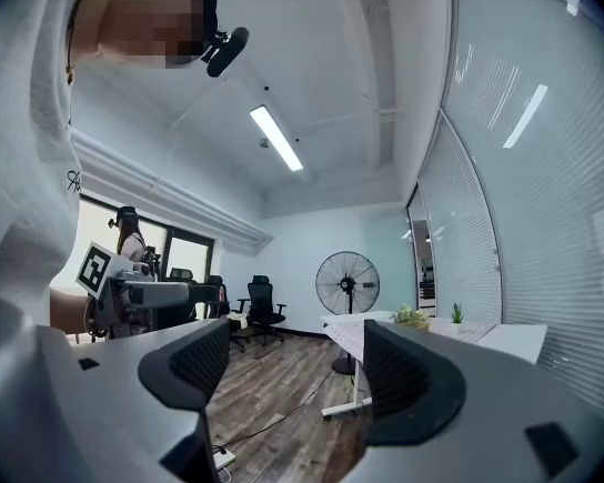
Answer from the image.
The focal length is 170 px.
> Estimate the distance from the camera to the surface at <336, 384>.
Approximately 1.41 meters
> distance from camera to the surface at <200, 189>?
Approximately 2.39 meters
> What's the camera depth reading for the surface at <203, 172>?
Approximately 2.44 meters
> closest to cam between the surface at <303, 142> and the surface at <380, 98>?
The surface at <380, 98>
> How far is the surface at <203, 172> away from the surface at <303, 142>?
Approximately 1.83 meters
